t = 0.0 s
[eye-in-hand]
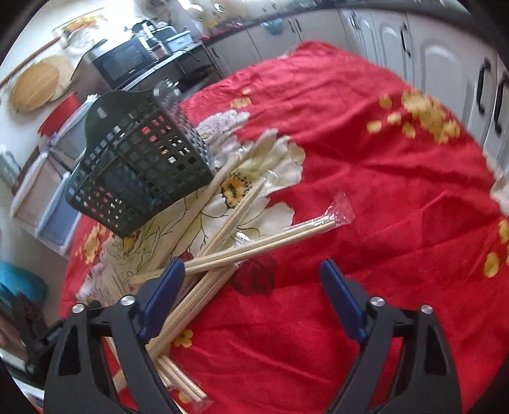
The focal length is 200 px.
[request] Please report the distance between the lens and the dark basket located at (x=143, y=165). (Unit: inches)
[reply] 6.8
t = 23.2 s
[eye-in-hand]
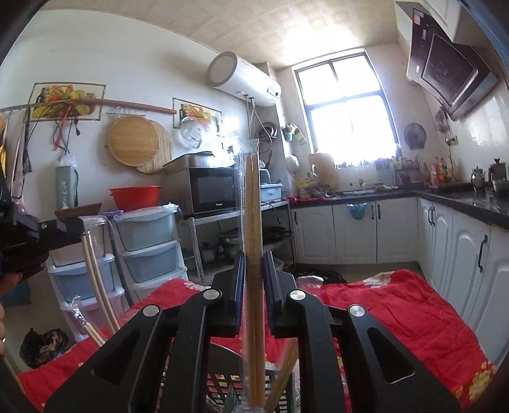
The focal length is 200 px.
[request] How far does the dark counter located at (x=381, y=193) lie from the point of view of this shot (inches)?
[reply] 56.9
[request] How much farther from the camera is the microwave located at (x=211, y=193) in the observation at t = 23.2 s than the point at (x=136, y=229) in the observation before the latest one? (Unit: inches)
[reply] 35.0
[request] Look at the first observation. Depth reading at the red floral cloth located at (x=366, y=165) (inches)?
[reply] 5.7
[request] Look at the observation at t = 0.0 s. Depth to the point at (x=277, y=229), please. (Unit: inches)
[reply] 5.9
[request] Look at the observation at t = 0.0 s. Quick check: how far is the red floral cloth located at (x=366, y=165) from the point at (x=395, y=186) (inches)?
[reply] 1.3
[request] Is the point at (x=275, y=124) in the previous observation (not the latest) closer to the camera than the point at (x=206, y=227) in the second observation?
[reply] yep
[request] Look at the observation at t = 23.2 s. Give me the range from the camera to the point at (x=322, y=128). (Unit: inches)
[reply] 89.6
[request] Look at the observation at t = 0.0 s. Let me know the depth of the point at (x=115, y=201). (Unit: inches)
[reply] 7.5
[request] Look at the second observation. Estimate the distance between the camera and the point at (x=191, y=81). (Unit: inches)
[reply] 58.1
